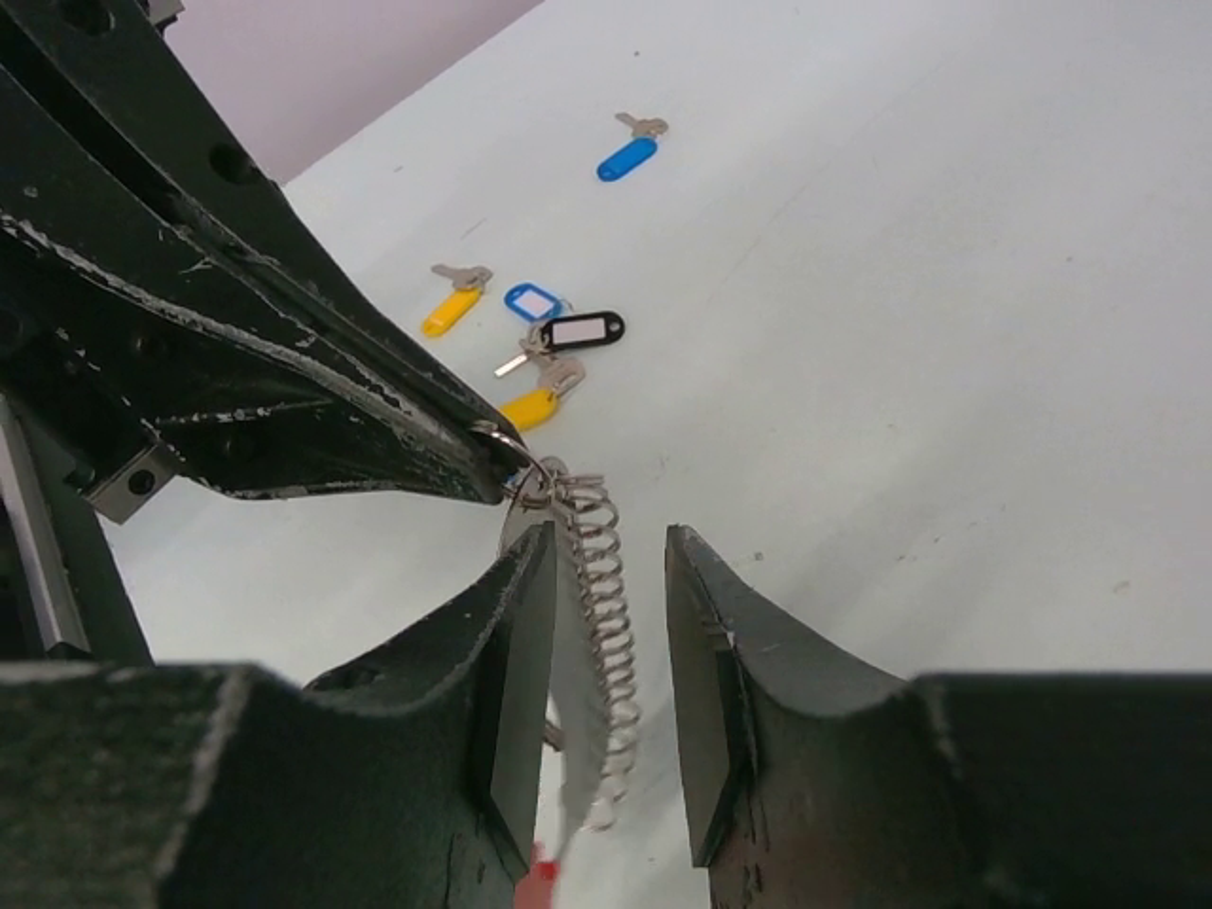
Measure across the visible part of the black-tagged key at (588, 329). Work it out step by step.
Actual size ≈ 4.9 cm
Edge pixels: (540, 336), (624, 324)
Size in pixels = √((624 - 540)² + (336 - 324)²) = 85 px
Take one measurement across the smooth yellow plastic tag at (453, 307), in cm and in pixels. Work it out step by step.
Actual size ≈ 4.4 cm
Edge pixels: (426, 335), (472, 288)
Size in pixels = √((472 - 426)² + (335 - 288)²) = 66 px
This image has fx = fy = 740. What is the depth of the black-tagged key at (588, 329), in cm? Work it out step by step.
Depth = focal length · actual size / size in pixels = 740 · 4.9 / 85 = 42.7 cm
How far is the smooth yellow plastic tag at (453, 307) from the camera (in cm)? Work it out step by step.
Depth = focal length · actual size / size in pixels = 740 · 4.4 / 66 = 49.3 cm
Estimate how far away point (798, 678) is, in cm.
7.4
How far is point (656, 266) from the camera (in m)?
0.446
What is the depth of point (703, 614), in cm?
9.7
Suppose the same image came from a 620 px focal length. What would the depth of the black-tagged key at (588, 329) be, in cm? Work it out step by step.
Depth = focal length · actual size / size in pixels = 620 · 4.9 / 85 = 35.7 cm
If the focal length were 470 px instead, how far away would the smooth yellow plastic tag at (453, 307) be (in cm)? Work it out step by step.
Depth = focal length · actual size / size in pixels = 470 · 4.4 / 66 = 31.3 cm
